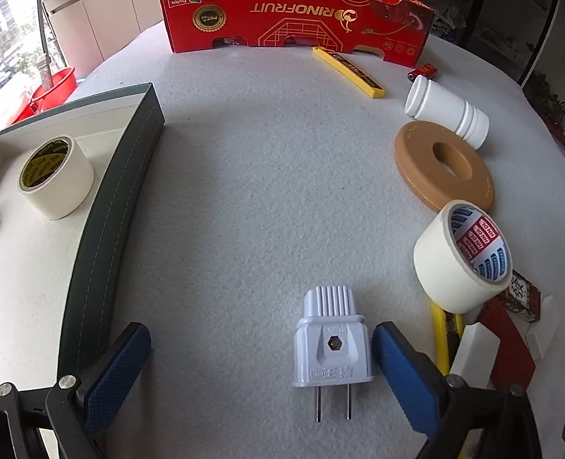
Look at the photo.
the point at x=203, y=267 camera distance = 4.7 in
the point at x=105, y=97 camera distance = 5.3 in
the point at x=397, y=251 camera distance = 5.1 in
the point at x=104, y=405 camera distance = 2.2 in
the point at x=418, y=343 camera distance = 4.2 in
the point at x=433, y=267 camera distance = 4.1 in
